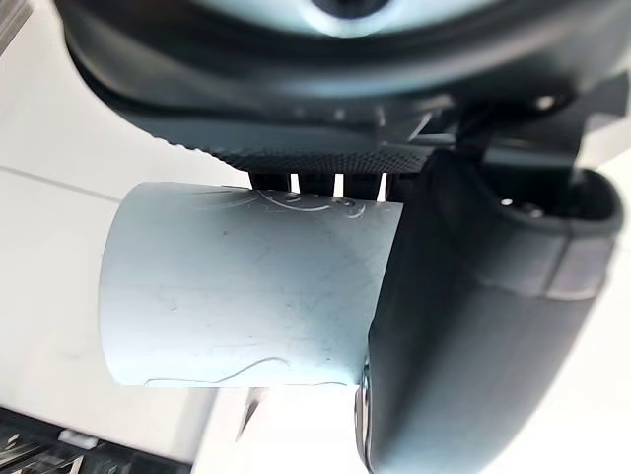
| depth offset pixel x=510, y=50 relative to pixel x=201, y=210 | -5.2 centimetres |
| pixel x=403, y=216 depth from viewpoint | 6.3 centimetres |
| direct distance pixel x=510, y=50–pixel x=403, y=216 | 3.2 centimetres |
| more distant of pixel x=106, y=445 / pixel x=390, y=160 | Pixel x=106, y=445 |
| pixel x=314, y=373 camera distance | 8.6 centimetres |
